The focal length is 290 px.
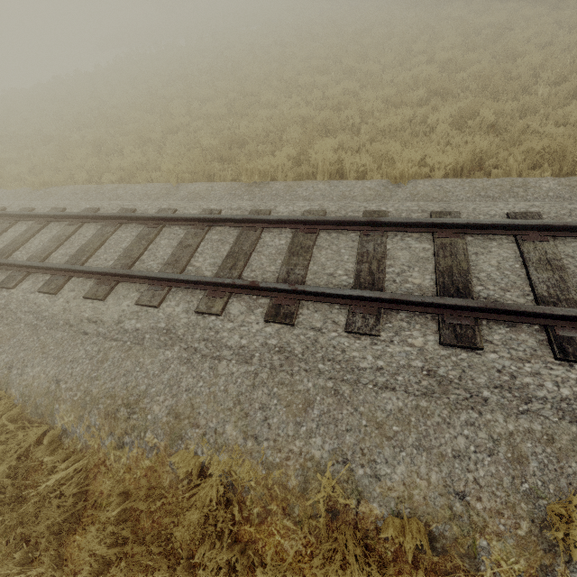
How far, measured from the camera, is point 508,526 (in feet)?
7.91

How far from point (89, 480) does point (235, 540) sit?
1.98 metres

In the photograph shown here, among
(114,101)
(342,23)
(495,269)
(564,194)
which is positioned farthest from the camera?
(342,23)

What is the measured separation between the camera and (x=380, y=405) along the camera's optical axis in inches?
123

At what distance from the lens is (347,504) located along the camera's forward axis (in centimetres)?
277

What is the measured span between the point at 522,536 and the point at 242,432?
261cm

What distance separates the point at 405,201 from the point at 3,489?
680 cm

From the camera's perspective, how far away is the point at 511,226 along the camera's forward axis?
4102 millimetres

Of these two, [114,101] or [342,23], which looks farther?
[342,23]

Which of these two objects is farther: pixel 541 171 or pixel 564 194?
pixel 541 171

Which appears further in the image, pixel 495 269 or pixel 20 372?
pixel 20 372

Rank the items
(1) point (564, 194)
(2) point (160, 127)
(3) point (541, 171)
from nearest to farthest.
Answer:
(1) point (564, 194)
(3) point (541, 171)
(2) point (160, 127)

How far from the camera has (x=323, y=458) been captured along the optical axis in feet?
9.57

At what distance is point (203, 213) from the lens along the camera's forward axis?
5871 millimetres

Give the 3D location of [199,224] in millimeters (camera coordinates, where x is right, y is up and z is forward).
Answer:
(-1722, 1250, 5594)

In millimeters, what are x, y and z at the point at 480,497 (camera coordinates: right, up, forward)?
(1689, -1831, 2531)

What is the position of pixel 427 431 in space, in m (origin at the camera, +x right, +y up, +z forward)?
(1.40, -1.43, 2.89)

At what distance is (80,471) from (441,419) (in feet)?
13.8

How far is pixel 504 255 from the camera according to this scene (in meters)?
3.98

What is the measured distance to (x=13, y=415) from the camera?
3988 millimetres

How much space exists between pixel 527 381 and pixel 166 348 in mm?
4306

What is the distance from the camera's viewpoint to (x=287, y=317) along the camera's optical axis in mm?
3830
